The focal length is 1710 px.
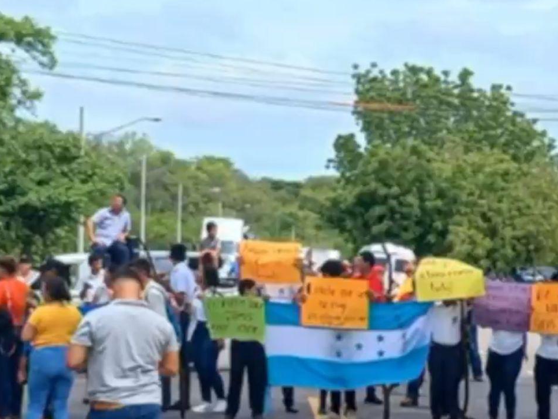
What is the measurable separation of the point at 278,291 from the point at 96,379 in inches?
427

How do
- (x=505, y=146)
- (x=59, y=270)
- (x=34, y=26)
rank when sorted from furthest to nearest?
(x=505, y=146)
(x=34, y=26)
(x=59, y=270)

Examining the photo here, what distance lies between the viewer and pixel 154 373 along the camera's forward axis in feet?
33.0

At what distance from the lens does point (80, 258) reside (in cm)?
3301

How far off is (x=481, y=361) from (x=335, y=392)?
29.5ft

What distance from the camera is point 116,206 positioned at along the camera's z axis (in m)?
23.0

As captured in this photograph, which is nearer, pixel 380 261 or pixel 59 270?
pixel 59 270

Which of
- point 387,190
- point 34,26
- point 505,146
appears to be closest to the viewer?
point 34,26

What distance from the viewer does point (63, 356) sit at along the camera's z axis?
15.5 meters

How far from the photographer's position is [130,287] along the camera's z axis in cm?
1017

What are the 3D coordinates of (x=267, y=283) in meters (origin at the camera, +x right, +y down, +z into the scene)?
(-0.14, 0.90, 20.73)

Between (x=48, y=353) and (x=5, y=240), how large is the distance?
2167 cm

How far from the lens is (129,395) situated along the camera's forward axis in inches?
391

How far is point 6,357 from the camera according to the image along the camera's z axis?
59.1 ft

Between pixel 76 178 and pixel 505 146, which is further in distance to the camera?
pixel 505 146

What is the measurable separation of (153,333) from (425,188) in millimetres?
45317

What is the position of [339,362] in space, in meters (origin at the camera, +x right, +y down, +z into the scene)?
(0.67, 1.68, 18.79)

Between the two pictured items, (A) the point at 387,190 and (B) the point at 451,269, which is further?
(A) the point at 387,190

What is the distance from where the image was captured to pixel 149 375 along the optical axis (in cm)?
1003

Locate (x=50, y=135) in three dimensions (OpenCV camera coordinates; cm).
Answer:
(-519, -168, 3878)

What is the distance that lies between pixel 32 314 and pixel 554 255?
48353 mm

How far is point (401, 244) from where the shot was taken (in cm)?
5426

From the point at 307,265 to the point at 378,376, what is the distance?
3303 millimetres
